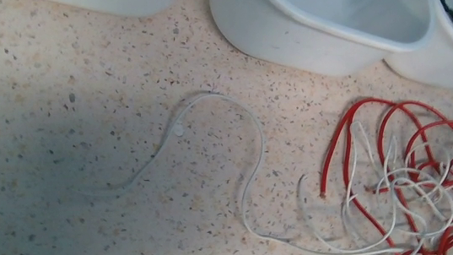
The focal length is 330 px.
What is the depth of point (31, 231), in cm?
16.0
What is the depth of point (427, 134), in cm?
30.2
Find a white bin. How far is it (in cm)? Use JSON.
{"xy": [378, 9], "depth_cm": 27.0}
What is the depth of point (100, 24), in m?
0.202
